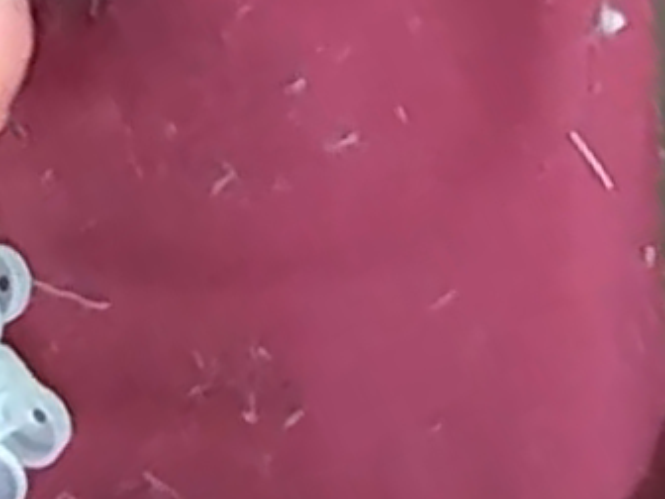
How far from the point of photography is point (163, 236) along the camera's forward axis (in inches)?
10.12

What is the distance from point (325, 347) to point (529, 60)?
0.060 m

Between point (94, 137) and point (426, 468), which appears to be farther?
point (94, 137)

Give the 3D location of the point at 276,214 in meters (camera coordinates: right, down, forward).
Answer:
(-0.010, -0.006, 0.246)

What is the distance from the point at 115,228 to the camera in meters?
0.265

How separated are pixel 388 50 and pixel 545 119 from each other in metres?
0.029

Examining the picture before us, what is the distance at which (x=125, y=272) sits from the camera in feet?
0.870

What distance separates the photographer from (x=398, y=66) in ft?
0.809

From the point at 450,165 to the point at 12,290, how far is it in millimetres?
98

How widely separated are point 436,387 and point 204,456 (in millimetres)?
47

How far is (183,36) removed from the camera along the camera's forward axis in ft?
0.817

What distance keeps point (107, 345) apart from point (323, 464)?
0.053 meters

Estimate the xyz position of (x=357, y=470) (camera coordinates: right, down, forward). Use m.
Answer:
(0.004, 0.038, 0.243)

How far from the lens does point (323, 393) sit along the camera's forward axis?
24.3 cm

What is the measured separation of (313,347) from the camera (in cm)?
24.4

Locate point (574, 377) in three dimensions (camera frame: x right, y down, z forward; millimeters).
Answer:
(41, 21, 240)

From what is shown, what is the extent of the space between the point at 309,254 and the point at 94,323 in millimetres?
53

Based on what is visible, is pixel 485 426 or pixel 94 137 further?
pixel 94 137

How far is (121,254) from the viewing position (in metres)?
0.265

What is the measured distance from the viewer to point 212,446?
257mm

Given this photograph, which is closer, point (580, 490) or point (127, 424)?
point (580, 490)
